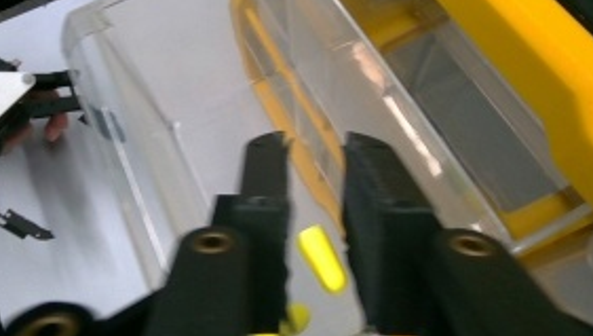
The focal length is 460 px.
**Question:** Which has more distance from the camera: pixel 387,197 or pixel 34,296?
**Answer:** pixel 34,296

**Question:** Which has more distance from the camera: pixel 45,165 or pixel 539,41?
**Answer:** pixel 45,165

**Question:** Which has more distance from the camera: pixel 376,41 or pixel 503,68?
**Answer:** pixel 376,41

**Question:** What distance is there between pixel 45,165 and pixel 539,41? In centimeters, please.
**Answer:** 44.6

